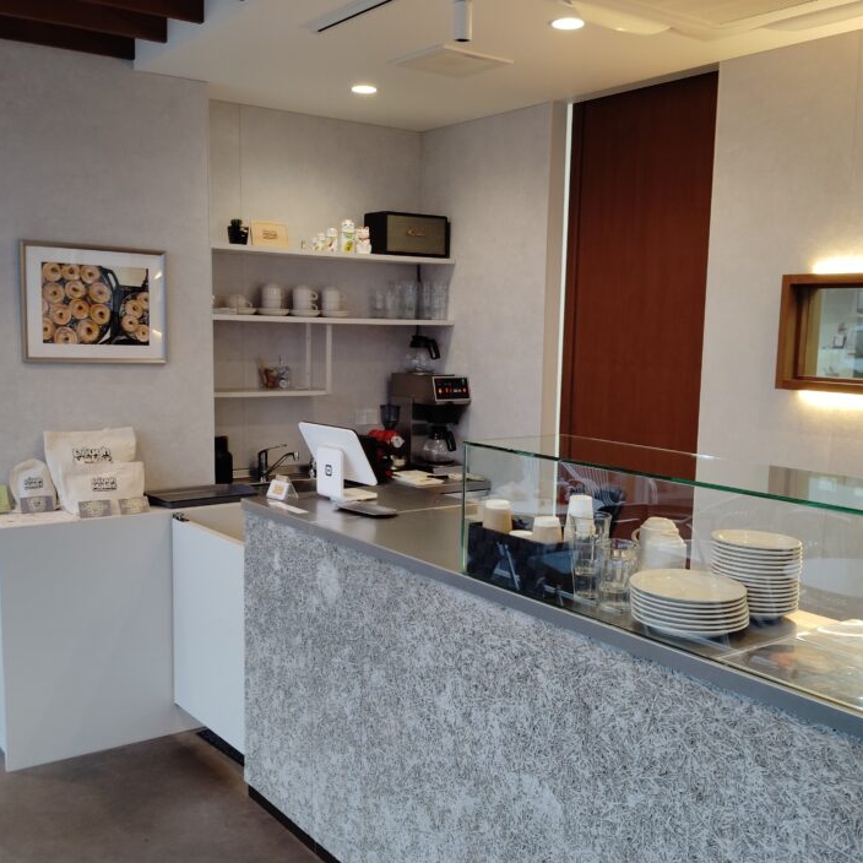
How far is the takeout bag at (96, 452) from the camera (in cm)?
375.0
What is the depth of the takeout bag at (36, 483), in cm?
366.8
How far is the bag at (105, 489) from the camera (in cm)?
369.4
